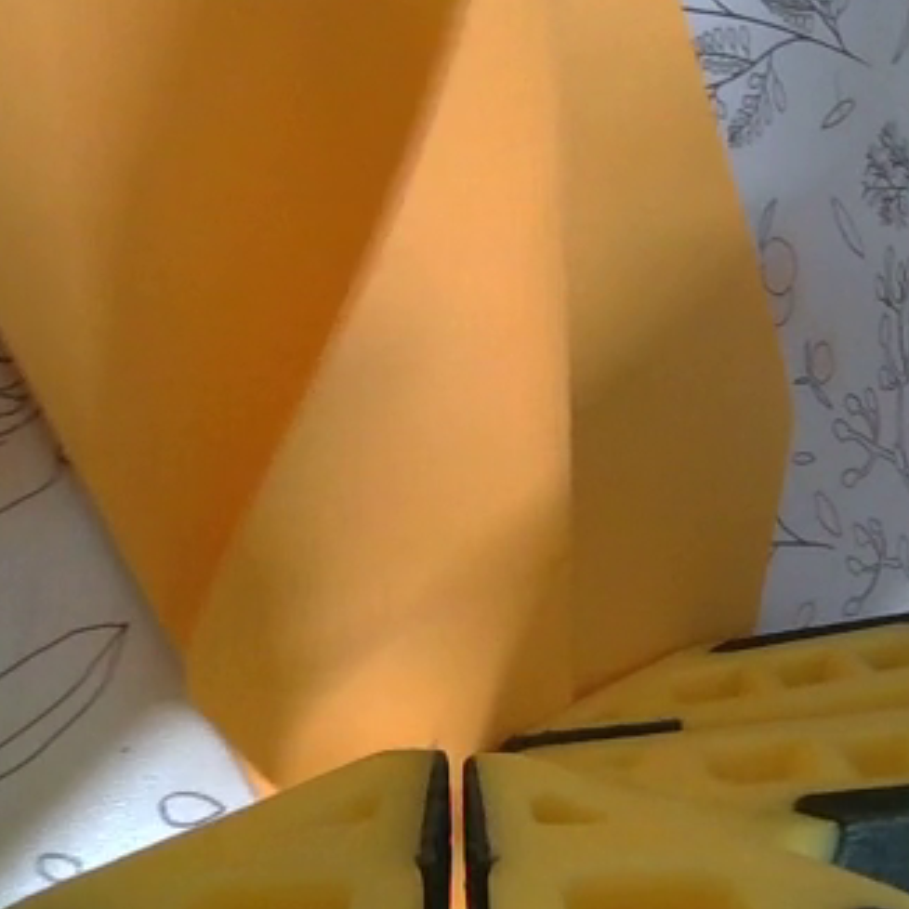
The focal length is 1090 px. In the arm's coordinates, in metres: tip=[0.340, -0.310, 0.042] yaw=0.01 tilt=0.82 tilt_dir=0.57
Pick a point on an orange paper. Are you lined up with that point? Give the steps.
Orange paper: pixel (305, 132)
Where the gripper would land, going straight down: (333, 749)
Error right in the image ≈ -0.004 m
Error up in the image ≈ 0.059 m
Image right, in the arm's axes = (cos(yaw), sin(yaw)) = (cos(0.01), sin(0.01)) = (1.000, 0.010)
Image up, in the arm's axes = (-sin(yaw), cos(yaw)) = (-0.010, 1.000)
Move = error right × image right + error up × image up = -0.004 × (1.000, 0.010) + 0.059 × (-0.010, 1.000) = (-0.005, 0.059) m
Goal = tip + move = (0.340, -0.310) + (-0.005, 0.059) = (0.335, -0.251) m
Distance to move = √((-0.005)² + 0.059²) = 0.059 m
Lined up (within 0.02 m)? 0.059 ≥ 0.02, so no
